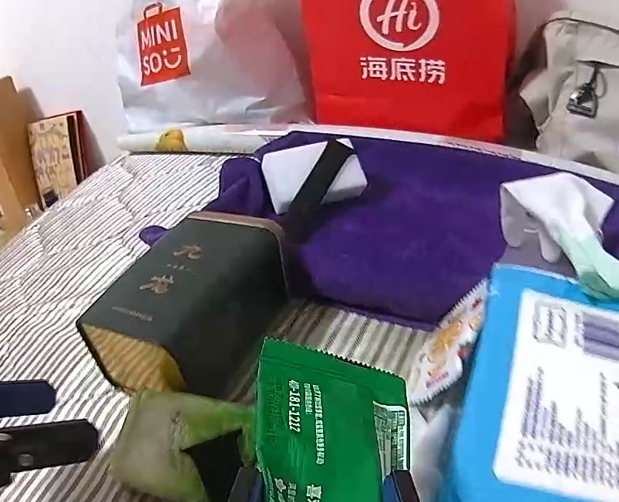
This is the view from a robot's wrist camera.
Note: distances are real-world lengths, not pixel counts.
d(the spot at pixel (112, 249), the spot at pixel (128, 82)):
28.5 cm
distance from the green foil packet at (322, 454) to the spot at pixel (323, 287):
20.5 cm
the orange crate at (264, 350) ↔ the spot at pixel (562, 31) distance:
No orange crate in view
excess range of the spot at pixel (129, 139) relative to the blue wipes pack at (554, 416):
45.2 cm
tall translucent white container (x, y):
Not found
